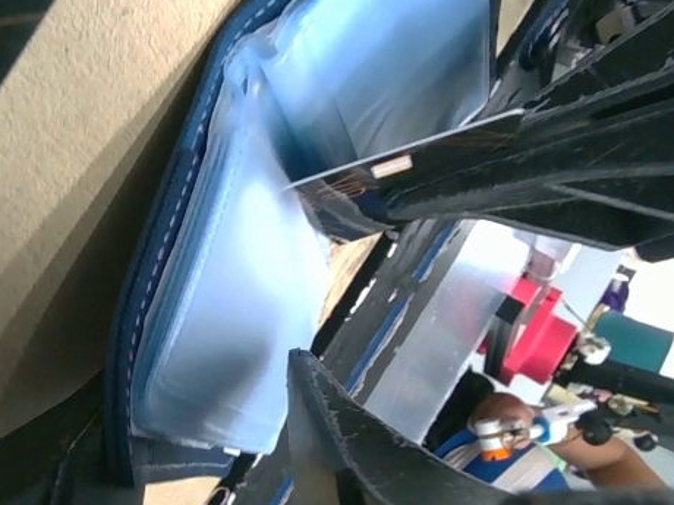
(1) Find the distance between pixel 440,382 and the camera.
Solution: About 0.638 m.
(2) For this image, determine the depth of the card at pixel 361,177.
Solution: About 0.154 m.
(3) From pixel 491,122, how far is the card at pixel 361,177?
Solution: About 0.032 m.
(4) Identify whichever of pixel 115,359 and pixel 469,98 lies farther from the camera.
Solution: Pixel 469,98.
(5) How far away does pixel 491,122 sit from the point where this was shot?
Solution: About 0.152 m.
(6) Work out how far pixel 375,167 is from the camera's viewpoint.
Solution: About 0.152 m.
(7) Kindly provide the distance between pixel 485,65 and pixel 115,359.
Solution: About 0.148 m.
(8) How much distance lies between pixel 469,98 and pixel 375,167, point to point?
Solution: About 0.068 m.
